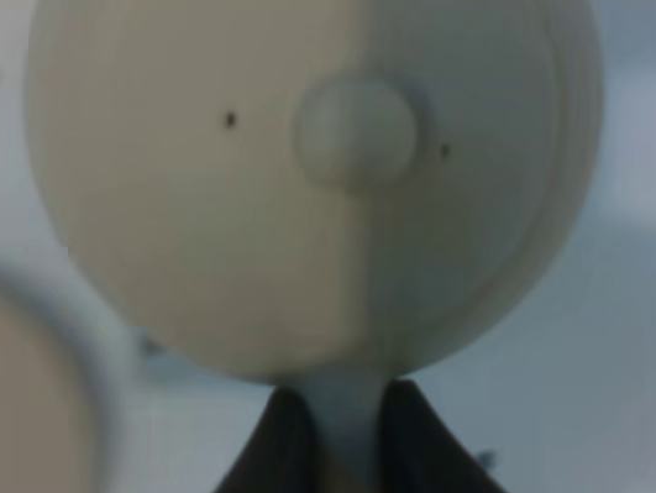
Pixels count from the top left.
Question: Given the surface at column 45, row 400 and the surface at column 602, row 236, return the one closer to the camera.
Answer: the surface at column 45, row 400

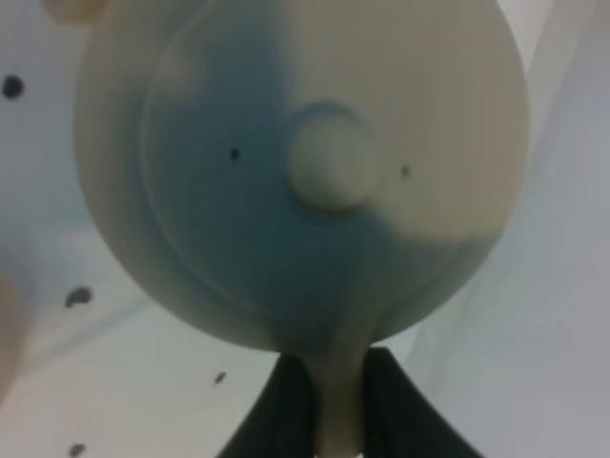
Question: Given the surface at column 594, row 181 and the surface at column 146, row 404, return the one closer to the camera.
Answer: the surface at column 146, row 404

